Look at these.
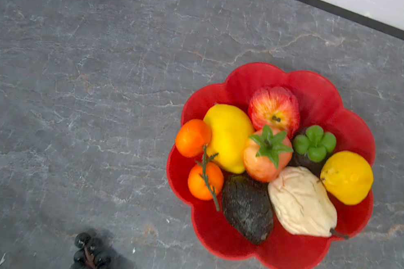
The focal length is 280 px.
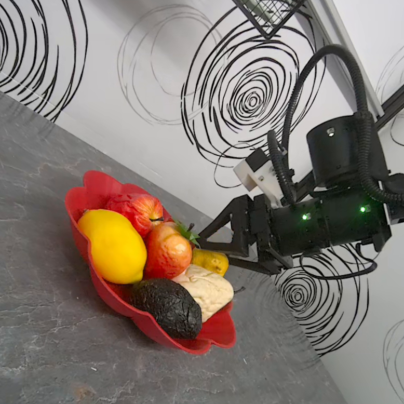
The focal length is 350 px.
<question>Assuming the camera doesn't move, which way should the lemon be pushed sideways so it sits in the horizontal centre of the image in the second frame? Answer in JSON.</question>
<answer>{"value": "right"}</answer>
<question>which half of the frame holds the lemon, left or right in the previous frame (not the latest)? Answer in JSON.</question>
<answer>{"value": "right"}</answer>
